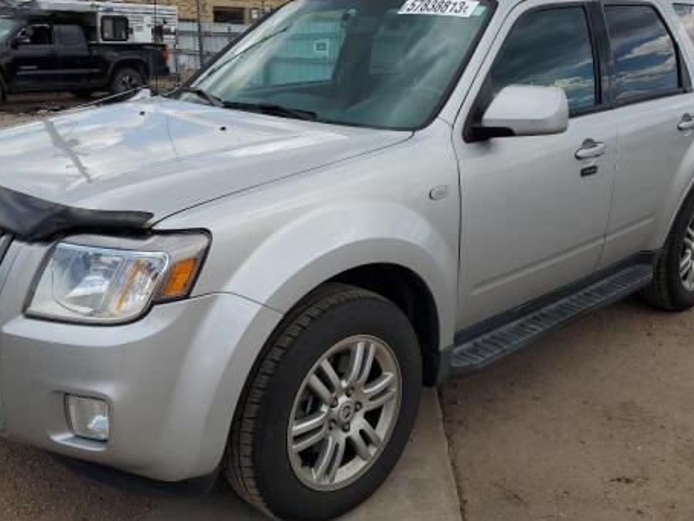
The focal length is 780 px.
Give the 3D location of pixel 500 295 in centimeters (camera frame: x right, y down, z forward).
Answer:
(63, 14, 321)

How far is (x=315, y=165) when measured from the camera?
8.19 feet

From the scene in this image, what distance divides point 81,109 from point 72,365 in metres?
1.89

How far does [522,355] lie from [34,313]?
2.67 metres

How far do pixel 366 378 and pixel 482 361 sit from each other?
2.01 ft

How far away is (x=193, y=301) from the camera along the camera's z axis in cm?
211

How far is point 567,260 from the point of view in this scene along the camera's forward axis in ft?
11.5

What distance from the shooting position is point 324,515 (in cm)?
263

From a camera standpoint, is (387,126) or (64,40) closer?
(387,126)

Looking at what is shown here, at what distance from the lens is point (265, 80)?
11.6 feet

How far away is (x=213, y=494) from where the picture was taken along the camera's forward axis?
284 centimetres

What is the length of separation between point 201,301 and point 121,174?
0.51m

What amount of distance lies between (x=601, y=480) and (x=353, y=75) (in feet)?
6.17

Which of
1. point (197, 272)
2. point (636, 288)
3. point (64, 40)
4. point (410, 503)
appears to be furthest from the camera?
point (64, 40)

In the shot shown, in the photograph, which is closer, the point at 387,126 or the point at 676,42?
the point at 387,126

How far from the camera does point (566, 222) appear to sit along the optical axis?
3387 mm

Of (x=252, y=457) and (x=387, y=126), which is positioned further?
(x=387, y=126)

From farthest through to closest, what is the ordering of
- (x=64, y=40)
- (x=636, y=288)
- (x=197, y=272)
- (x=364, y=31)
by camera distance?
(x=64, y=40), (x=636, y=288), (x=364, y=31), (x=197, y=272)

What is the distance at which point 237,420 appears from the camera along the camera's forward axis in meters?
2.33

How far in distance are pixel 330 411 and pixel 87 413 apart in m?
0.78

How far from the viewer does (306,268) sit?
91.1 inches

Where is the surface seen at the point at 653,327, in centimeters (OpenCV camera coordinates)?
(175, 38, 451)

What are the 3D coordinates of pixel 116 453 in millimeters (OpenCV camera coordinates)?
(-635, 530, 2160)
